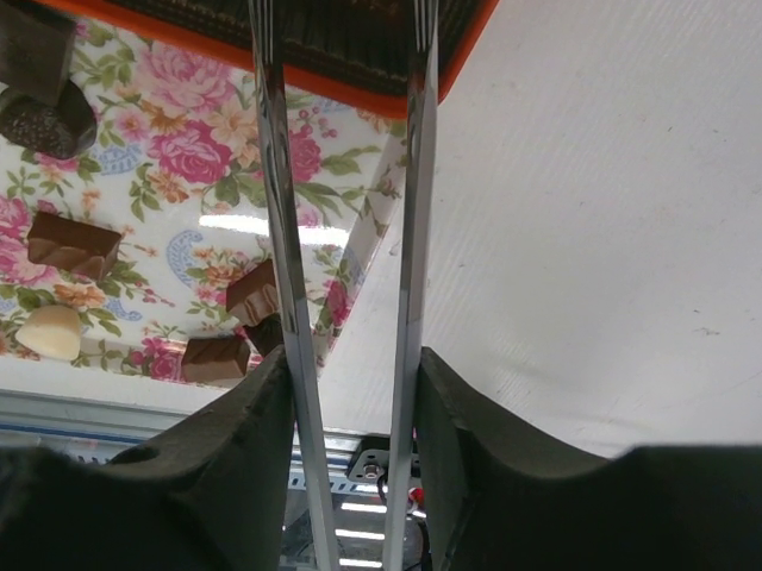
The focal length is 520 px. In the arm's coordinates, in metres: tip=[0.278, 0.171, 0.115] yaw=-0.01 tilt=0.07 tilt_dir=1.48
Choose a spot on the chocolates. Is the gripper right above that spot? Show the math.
Chocolates: at (73, 244)
Where the gripper would land: (356, 169)
Gap right in the picture ≈ -0.126 m
Gap up in the picture ≈ -0.029 m
Picture right, in the arm's axes = (cos(yaw), sin(yaw)) = (cos(-0.01), sin(-0.01)) = (1.000, -0.010)
Picture up, in the arm's axes = (-sin(yaw), cos(yaw)) = (0.010, 1.000)
Move = gap right × picture right + gap up × picture up = -0.126 × (1.000, -0.010) + (-0.029) × (0.010, 1.000) = (-0.126, -0.028) m
Target = tip + move = (0.278, 0.171) + (-0.126, -0.028) = (0.152, 0.143) m
Distance to move = √((-0.126)² + (-0.028)²) = 0.129 m
Lined up (within 0.02 m)? 0.129 ≥ 0.02, so no
